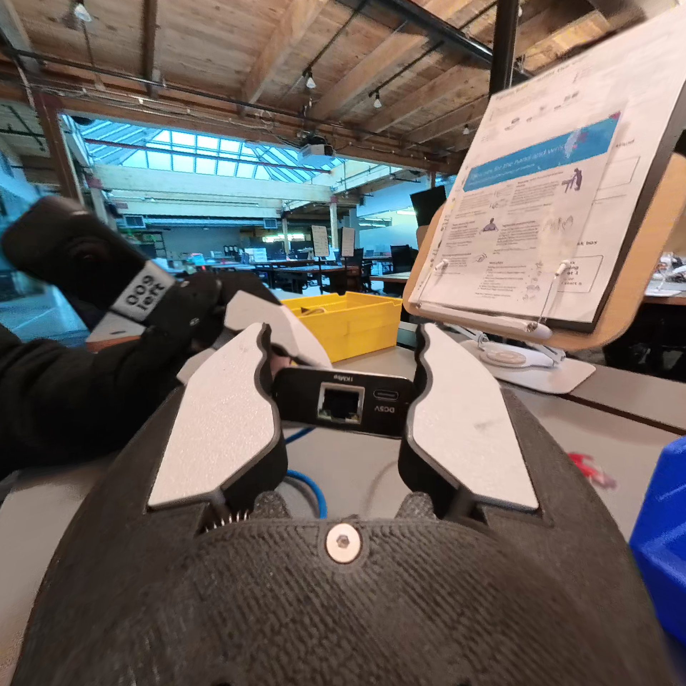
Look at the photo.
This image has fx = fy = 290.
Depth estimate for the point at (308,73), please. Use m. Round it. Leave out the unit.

4.0

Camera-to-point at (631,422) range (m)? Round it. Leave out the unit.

0.3

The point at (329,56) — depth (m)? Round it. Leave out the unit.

3.8

